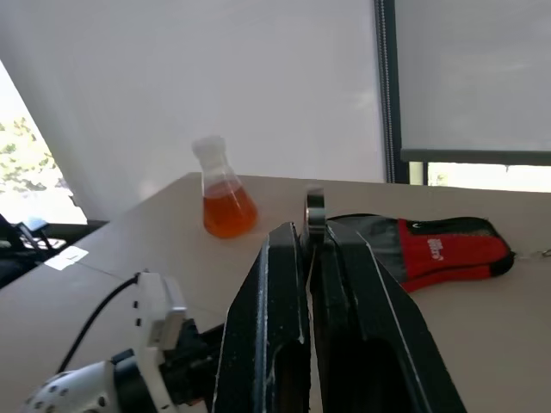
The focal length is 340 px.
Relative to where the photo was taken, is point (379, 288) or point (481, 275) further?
point (481, 275)

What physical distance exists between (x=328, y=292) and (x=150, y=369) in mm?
208

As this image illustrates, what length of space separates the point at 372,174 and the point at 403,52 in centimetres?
28.0

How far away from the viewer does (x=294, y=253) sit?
76mm

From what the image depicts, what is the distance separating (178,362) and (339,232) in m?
0.199

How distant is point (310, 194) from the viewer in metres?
0.076

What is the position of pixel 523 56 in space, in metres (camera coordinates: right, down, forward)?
(0.437, -0.258, 0.585)

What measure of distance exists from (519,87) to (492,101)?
4.5cm

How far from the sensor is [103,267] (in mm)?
598

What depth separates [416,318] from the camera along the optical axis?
62mm

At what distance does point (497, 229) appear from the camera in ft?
1.541

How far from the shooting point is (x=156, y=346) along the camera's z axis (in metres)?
0.225

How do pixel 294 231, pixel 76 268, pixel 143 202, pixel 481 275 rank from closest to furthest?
pixel 294 231
pixel 481 275
pixel 76 268
pixel 143 202

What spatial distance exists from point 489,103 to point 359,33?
0.296 metres

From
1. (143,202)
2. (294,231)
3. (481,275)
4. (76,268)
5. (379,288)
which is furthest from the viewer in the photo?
(143,202)

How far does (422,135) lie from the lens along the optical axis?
0.747m

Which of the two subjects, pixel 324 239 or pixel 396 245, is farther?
pixel 396 245

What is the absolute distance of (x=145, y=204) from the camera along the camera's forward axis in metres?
0.804

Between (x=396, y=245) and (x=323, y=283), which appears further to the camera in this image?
(x=396, y=245)

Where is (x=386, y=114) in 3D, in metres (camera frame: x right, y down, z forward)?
(0.258, -0.202, 0.760)

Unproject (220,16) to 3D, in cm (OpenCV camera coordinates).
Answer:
(-12.5, -45.9, 82.3)

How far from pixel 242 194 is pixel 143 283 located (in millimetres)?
354

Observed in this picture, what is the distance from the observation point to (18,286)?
60.0 cm
